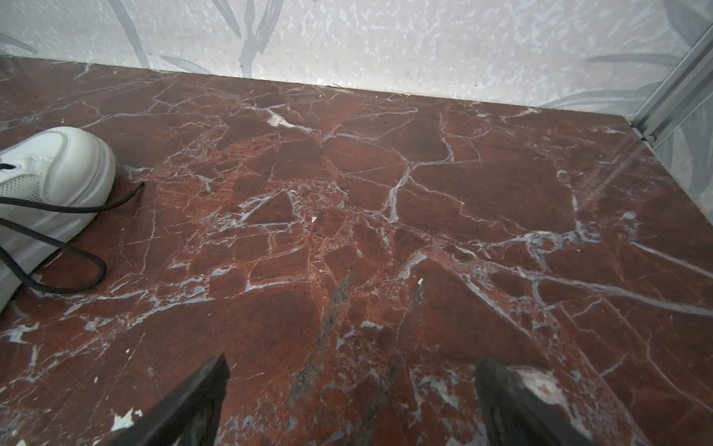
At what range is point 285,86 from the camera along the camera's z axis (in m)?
0.381

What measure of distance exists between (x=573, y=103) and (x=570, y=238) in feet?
0.894

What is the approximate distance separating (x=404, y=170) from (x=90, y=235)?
29.4cm

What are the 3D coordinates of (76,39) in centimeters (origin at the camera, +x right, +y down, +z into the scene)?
(-49.9, -31.9, 46.2)

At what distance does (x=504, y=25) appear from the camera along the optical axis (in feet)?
1.061

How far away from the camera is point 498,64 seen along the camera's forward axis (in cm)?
35.3

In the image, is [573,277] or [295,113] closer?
[573,277]

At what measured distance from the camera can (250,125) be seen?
31.8 centimetres

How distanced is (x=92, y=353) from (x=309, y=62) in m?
0.416

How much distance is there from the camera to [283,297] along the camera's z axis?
0.598ft

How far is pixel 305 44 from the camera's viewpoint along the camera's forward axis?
0.387 metres

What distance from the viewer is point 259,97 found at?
36.1 cm

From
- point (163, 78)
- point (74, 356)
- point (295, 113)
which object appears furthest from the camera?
point (163, 78)

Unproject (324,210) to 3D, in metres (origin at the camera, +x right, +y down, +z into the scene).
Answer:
(-0.022, -0.012, 0.232)

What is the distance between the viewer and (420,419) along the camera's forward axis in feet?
0.458

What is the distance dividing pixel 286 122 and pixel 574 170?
1.080 feet

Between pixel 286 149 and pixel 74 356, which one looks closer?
pixel 74 356

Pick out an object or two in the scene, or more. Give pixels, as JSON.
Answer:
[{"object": "lace", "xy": [77, 251]}]
